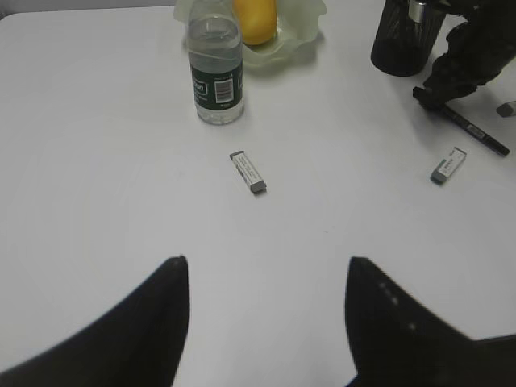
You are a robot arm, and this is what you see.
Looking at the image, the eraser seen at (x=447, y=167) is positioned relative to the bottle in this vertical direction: down.
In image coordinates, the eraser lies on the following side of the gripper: right.
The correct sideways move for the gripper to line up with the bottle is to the left.
